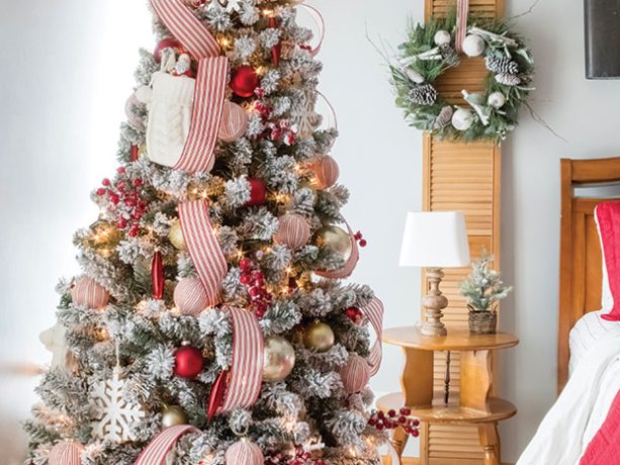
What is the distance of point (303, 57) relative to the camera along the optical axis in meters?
1.73

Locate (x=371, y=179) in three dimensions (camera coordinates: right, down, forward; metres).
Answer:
(0.28, -0.24, 3.83)

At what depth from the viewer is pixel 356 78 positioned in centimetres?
383

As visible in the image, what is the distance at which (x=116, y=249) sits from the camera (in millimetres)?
1622

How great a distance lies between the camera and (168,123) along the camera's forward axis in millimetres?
1606

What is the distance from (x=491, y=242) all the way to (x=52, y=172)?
83.8 inches

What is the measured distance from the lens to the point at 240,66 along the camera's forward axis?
1.68 m

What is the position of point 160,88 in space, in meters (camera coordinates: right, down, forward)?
(-0.29, -0.28, 1.62)

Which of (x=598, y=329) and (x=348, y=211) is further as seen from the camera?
(x=348, y=211)

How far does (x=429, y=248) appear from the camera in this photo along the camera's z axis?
326cm

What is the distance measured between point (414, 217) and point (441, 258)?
0.64 feet

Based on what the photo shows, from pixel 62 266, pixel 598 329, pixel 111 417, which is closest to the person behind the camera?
pixel 111 417

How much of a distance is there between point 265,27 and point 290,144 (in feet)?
0.84

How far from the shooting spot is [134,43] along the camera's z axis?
2.74 m

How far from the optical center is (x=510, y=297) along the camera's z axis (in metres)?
3.71

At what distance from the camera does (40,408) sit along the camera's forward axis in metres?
1.64

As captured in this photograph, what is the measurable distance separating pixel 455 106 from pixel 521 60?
0.33 meters

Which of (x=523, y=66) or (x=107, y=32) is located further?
(x=523, y=66)

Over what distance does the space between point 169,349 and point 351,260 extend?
49cm

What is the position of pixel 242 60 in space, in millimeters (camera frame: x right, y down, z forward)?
(-134, -342, 1680)

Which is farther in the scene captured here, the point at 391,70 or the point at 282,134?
the point at 391,70

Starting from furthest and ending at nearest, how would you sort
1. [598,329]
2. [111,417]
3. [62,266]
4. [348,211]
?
[348,211], [598,329], [62,266], [111,417]

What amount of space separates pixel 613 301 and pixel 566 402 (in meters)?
0.63
